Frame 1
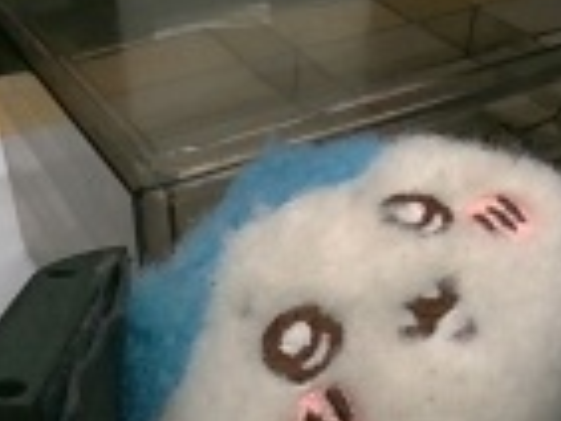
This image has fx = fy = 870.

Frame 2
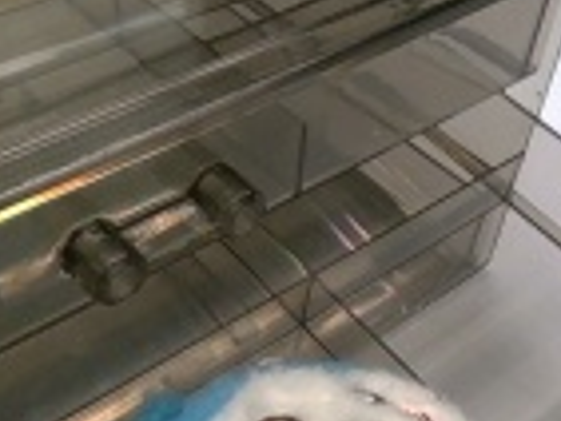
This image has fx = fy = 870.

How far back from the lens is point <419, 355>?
23.9 centimeters
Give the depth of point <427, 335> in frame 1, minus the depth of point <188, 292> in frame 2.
-10.8 centimeters
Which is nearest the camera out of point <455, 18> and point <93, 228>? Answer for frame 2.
point <93, 228>
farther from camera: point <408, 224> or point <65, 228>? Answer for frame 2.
point <408, 224>
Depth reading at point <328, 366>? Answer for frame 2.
15.4 centimeters
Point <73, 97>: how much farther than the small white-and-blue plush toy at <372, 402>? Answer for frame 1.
14.3 centimeters
